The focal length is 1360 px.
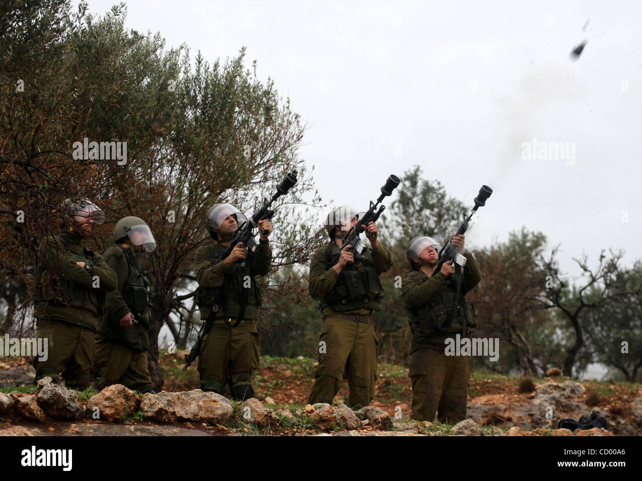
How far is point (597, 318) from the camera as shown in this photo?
6585 cm

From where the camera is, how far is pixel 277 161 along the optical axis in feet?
74.5

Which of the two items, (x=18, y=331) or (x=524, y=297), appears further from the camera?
(x=524, y=297)

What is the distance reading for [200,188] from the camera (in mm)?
21331

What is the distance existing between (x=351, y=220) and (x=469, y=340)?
76.0 inches

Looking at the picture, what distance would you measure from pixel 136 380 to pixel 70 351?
1312mm

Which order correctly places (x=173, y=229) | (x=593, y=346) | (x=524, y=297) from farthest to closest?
1. (x=593, y=346)
2. (x=524, y=297)
3. (x=173, y=229)

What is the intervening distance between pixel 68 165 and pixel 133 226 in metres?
1.56

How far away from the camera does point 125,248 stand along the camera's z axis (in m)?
15.8

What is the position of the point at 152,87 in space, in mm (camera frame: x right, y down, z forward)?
(-2667, -2432, 21614)

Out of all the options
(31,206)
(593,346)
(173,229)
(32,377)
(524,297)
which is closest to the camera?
(31,206)

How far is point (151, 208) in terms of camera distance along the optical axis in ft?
66.0

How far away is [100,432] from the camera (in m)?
9.23

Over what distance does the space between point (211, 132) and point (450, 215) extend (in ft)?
116

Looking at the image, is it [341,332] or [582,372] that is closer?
[341,332]

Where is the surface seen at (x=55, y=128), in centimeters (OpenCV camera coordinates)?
(-344, -146, 1768)

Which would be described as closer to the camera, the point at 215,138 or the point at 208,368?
the point at 208,368

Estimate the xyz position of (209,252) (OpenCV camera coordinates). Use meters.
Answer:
(-1.21, 0.13, 14.88)

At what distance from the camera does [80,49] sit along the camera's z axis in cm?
2044

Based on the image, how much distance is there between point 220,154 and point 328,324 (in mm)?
7375

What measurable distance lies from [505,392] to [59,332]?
51.7 feet
